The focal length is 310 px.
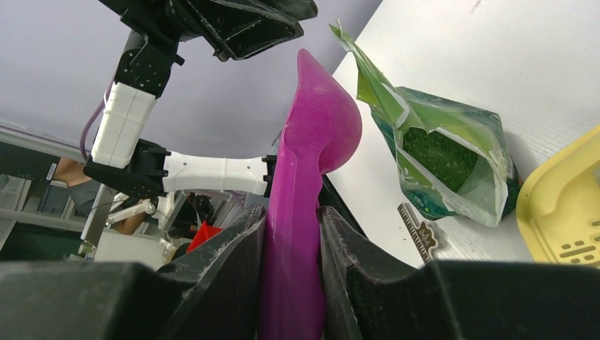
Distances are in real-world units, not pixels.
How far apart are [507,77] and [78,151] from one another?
3.011ft

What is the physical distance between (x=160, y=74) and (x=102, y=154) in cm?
18.8

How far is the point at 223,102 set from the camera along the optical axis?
822mm

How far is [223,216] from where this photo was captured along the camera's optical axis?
110.1 centimetres

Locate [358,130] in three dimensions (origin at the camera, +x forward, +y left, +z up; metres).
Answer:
(0.174, -0.035, 0.022)

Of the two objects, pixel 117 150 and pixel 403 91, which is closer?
pixel 403 91

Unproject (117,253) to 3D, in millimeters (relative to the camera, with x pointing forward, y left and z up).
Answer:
(2618, 1562, -738)

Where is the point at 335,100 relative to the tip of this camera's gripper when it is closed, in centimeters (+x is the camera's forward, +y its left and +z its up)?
(2.1, -2.4, 5.6)

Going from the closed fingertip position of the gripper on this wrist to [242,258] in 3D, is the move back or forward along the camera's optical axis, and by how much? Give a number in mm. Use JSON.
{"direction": "back", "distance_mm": 70}

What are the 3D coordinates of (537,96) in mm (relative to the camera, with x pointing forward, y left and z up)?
(408, -325, 97)

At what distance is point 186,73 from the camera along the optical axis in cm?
74.7

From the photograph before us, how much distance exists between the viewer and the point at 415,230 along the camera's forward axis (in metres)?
0.488

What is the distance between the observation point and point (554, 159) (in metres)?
0.303

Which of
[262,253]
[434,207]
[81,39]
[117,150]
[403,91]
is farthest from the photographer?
[81,39]

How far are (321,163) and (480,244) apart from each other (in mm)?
364

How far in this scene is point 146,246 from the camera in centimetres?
273.8

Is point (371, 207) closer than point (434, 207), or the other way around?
point (434, 207)

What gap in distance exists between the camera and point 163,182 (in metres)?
0.551

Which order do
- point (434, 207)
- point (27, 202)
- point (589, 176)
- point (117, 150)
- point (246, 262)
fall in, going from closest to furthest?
point (246, 262)
point (589, 176)
point (434, 207)
point (117, 150)
point (27, 202)

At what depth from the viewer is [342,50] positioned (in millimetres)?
837

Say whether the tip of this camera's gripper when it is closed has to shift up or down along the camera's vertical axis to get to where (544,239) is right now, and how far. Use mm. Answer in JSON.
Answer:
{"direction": "down", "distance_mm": 48}

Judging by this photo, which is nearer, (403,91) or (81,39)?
(403,91)

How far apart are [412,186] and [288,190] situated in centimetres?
27.2

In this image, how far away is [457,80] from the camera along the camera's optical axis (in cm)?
51.4

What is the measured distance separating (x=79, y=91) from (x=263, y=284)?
0.798m

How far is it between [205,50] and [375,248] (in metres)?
0.756

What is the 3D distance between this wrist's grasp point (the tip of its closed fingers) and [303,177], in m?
0.020
